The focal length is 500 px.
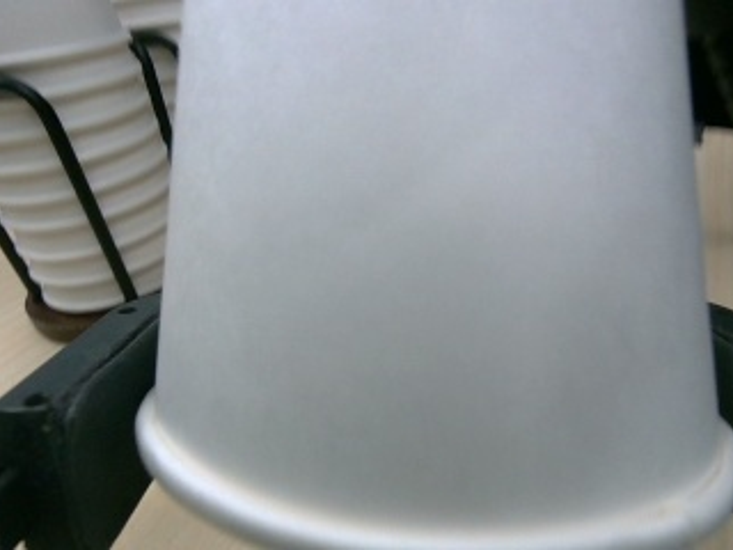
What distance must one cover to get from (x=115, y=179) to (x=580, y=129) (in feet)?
0.756

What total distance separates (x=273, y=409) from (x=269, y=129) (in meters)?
0.030

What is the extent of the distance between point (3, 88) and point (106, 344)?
181 millimetres

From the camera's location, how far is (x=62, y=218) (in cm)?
23.0

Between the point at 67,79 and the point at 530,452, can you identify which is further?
the point at 67,79

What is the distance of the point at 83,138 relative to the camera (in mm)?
217

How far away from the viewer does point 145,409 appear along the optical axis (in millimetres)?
70

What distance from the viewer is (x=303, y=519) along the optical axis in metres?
0.052

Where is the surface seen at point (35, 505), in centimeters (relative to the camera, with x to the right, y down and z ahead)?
(-4.2, 2.9, 6.2)

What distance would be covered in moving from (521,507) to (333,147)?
41 mm

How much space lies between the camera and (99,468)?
67mm

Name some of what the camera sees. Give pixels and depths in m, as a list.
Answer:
- cup (438,285): 0.050 m

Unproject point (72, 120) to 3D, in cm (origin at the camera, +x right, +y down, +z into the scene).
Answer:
(-12.5, -6.6, 21.2)

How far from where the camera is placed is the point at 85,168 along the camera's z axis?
0.221 meters

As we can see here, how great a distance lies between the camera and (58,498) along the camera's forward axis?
0.204 ft

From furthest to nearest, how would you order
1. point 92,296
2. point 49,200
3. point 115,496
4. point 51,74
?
point 92,296 → point 49,200 → point 51,74 → point 115,496

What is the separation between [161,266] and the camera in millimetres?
265
